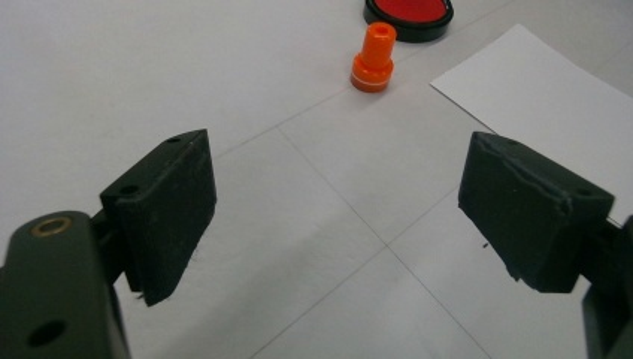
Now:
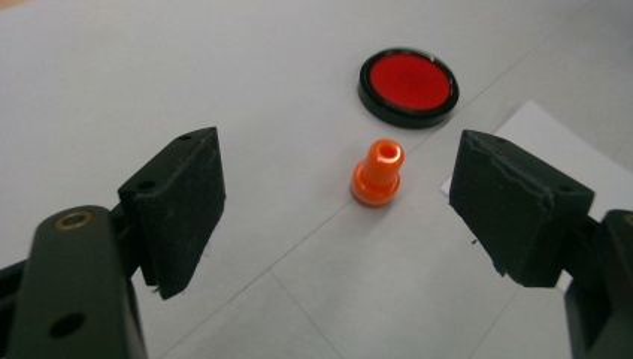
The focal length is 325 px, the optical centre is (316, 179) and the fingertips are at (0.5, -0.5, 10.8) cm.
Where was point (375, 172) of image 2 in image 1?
[371, 50]
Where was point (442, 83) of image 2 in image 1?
[438, 2]
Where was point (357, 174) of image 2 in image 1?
[356, 60]
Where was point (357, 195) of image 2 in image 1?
[355, 78]
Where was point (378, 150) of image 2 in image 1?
[373, 30]
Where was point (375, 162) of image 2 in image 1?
[371, 39]
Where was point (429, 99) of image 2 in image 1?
[425, 14]
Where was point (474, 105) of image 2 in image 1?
[468, 29]
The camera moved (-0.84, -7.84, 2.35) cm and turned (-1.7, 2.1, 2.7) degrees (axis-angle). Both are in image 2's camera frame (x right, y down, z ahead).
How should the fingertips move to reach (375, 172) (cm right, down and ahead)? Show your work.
Match in image 1: (371, 50)
Lens distortion: small
Without the rotation = (371, 50) rotated by (1.7, -2.1, -2.7) degrees = (353, 37)
Parallax in y = 37 - 172 = -135 px
Pixels from centre = 37 - 179 = -142 px
Depth = (focal length · move down - pixels from centre · move ahead) / parallax = (325 · (-7.84) - (-142) · 2.35) / (-135) = (-2548 - (-333.7)) / (-135) = -2214.3 / (-135) = 16.4 cm
Right of the camera = (x - centre x) · depth / focal length = (375 - 316) · 16.4 / 325 = 3.0 cm
Down from the camera = (y - centre y) · depth / focal length = (172 - 179) · 16.4 / 325 = -0.4 cm
From the fingertips = (right, down, depth) - fingertips = (3.0, -0.4, 16.4) - (0.5, -0.5, 10.8) = (2.5, 0.1, 5.6) cm
Would the fingertips close on that exact spot? no
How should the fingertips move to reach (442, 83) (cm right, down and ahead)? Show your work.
Match in image 1: (438, 2)
Lens distortion: small
Without the rotation = (438, 2) rotated by (1.7, -2.1, -2.7) degrees = (418, -14)
Parallax in y = -14 - 83 = -97 px
Pixels from centre = -14 - 179 = -193 px
Depth = (focal length · move down - pixels from centre · move ahead) / parallax = (325 · (-7.84) - (-193) · 2.35) / (-97) = (-2548 - (-453.55)) / (-97) = -2094.45 / (-97) = 21.6 cm
Right of the camera = (x - centre x) · depth / focal length = (442 - 316) · 21.6 / 325 = 8.4 cm
Down from the camera = (y - centre y) · depth / focal length = (83 - 179) · 21.6 / 325 = -6.4 cm
From the fingertips = (right, down, depth) - fingertips = (8.4, -6.4, 21.6) - (0.5, -0.5, 10.8) = (7.9, -5.9, 10.8) cm
Would the fingertips close on that exact spot? no
